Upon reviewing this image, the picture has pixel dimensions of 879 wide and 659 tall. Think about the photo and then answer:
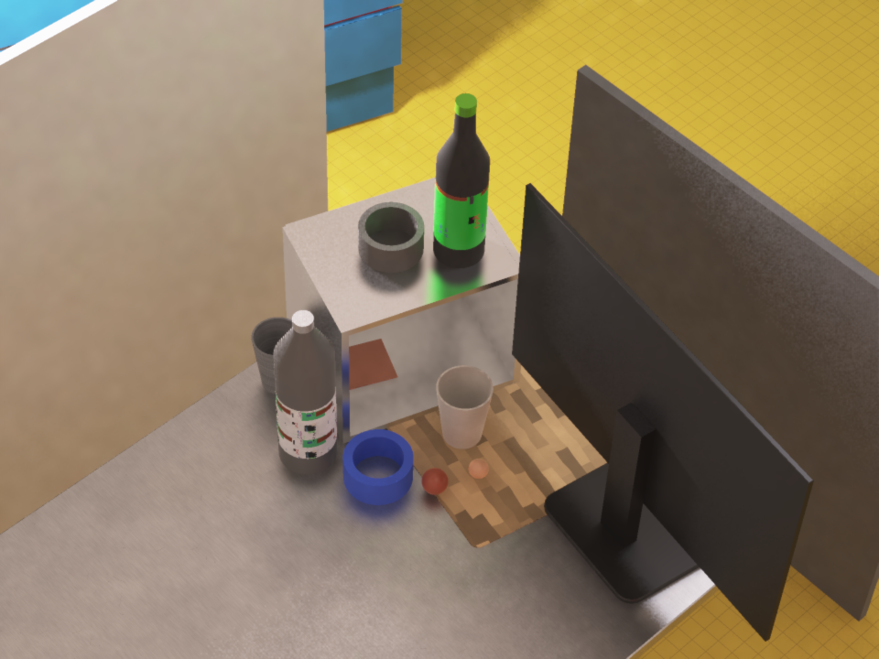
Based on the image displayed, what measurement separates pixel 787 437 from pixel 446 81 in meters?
1.353

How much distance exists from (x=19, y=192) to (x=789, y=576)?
1.539 metres

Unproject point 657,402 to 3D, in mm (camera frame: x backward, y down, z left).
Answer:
(-2831, 98, -293)

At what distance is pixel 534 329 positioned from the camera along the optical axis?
10.062 feet

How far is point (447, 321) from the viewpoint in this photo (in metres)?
3.330

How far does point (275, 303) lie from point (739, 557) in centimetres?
131.6

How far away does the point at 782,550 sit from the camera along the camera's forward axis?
2711mm

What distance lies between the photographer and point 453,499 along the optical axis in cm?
312.6

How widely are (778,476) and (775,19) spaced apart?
229.2cm

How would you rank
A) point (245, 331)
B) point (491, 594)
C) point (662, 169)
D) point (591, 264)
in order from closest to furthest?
point (591, 264), point (491, 594), point (662, 169), point (245, 331)

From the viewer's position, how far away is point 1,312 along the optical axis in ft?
10.896

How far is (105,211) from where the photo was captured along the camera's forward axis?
3.357 m

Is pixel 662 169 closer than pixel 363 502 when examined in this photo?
No

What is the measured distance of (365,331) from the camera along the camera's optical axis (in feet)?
10.868

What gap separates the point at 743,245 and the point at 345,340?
2.452 feet

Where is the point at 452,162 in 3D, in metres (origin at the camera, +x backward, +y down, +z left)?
(-2.918, -0.231, -0.018)

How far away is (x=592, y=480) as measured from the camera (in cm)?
314.2

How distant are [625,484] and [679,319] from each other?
733mm

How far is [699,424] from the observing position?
2.755 metres

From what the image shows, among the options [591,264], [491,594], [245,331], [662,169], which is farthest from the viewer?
[245,331]

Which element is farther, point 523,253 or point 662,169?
point 662,169

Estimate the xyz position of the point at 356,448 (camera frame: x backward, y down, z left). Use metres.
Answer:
(-3.129, 0.176, 0.123)

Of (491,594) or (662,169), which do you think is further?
(662,169)
